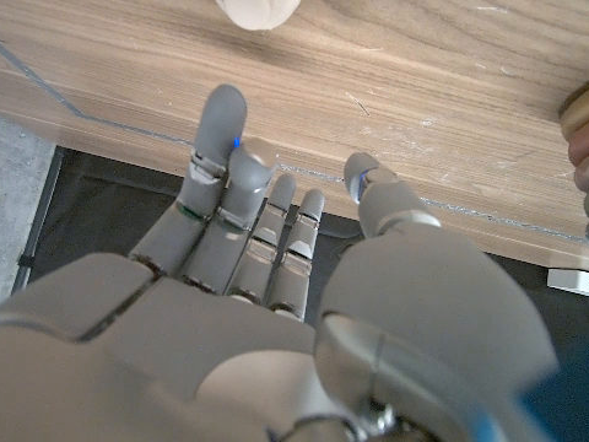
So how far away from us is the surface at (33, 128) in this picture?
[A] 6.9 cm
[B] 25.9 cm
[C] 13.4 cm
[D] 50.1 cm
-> [D]
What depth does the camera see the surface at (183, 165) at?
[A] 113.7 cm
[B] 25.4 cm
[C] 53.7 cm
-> [C]
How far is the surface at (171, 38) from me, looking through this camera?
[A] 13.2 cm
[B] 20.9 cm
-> [B]
